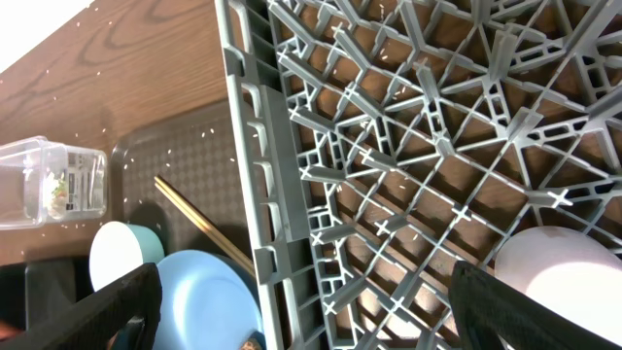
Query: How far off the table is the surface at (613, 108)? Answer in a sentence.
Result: It's 2.5 cm up.
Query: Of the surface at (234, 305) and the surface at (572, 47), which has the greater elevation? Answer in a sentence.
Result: It's the surface at (572, 47).
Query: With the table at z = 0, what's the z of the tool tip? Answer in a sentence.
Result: The tips are 23.0 cm up.
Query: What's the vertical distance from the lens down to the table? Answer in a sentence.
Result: The camera is at 31.6 cm.
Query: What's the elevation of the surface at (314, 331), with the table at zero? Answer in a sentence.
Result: Its height is 2.4 cm.
